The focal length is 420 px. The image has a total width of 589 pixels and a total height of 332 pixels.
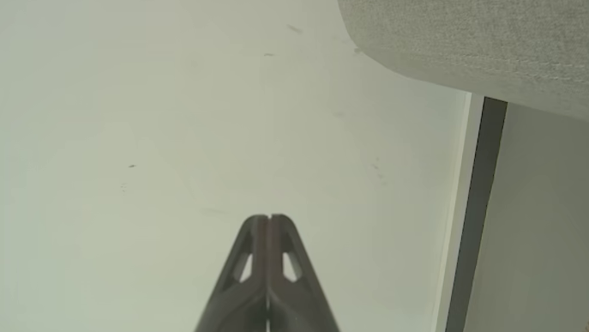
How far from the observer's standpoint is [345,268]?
2.363 feet

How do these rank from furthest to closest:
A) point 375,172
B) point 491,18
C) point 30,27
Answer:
1. point 375,172
2. point 30,27
3. point 491,18

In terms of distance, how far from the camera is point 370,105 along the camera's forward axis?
24.91 inches

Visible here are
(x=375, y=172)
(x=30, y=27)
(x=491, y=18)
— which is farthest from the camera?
(x=375, y=172)

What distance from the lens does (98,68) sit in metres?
0.569

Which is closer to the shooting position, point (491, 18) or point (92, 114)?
point (491, 18)

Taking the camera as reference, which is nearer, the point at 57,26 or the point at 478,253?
the point at 57,26

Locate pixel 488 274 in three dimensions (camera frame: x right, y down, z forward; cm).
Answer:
(35.1, 19.7, 74.2)

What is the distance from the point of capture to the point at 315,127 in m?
0.633

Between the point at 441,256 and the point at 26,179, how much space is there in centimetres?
68.5

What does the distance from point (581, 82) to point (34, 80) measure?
1.985 ft

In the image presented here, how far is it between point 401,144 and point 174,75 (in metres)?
0.349

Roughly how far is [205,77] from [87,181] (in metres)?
0.235

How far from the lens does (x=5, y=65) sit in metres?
0.548

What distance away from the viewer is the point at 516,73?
224mm

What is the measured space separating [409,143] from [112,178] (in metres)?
0.453

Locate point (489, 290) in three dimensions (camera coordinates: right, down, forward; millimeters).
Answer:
(355, 225, 739)

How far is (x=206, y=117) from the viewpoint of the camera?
2.000ft

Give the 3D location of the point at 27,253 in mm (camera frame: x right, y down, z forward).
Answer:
(-422, 137, 633)

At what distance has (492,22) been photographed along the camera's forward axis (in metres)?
0.218

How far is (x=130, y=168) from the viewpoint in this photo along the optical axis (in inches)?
24.34

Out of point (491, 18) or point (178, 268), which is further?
point (178, 268)

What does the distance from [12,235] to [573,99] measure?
28.19 inches
